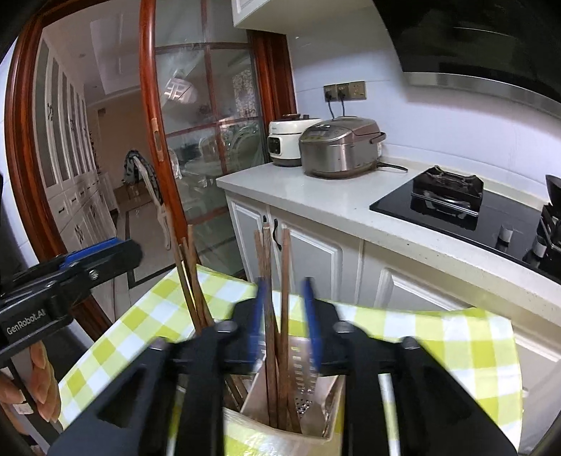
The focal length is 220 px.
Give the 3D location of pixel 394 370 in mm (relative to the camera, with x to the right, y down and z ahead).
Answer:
(42, 52, 60)

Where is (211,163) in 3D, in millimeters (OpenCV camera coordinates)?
(-388, -364, 1160)

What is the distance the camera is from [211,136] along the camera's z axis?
1.107 m

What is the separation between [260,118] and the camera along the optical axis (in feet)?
4.161

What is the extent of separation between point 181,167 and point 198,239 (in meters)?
0.433

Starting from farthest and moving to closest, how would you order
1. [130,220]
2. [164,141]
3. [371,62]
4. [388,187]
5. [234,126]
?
[130,220] > [234,126] > [164,141] > [371,62] > [388,187]

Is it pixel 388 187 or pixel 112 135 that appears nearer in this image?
pixel 388 187

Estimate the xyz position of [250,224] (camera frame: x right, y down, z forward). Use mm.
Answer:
(-130, -17, 969)

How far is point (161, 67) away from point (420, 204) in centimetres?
125.4

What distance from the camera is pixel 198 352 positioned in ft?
0.207

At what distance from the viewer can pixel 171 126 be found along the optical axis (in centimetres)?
93.5

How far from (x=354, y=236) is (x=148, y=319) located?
0.516 meters

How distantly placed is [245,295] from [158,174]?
0.850 meters

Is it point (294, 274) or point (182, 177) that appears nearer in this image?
point (294, 274)

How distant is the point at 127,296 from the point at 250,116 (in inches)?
68.53

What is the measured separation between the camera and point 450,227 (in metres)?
0.375

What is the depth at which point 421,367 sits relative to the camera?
5.2cm

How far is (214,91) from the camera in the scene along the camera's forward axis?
3.342ft

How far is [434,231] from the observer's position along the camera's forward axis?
375 millimetres

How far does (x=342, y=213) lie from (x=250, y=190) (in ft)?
1.306

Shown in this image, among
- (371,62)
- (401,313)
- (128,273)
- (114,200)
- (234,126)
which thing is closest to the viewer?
(401,313)

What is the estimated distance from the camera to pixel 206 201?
120.8 cm

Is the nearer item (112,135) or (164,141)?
(164,141)
